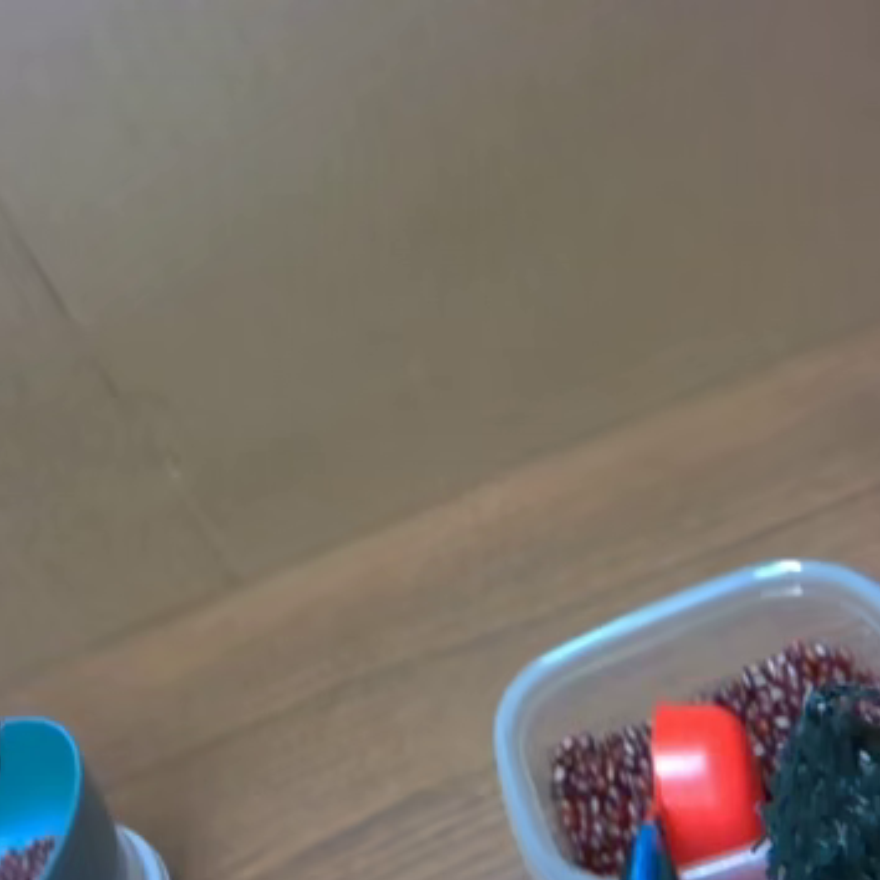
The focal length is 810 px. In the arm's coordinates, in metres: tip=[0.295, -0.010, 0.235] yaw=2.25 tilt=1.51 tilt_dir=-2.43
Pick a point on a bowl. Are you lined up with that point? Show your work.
Bowl: at (664, 650)
Spot straight below the gripper: below the picture
Offset right in the picture ≈ 0.038 m
Offset up in the picture ≈ 0.189 m
Picture right, in the arm's axes = (cos(yaw), sin(yaw)) = (cos(2.25), sin(2.25)) = (-0.628, 0.778)
Picture up, in the arm's axes = (-sin(yaw), cos(yaw)) = (-0.778, -0.628)
Move = offset right × picture right + offset up × picture up = 0.038 × (-0.628, 0.778) + 0.189 × (-0.778, -0.628) = (-0.171, -0.089) m
Goal = tip + move = (0.295, -0.010) + (-0.171, -0.089) = (0.124, -0.099) m
Distance to move = √((-0.171)² + (-0.089)²) = 0.193 m
Lined up (within 0.02 m)? 0.193 ≥ 0.02, so no
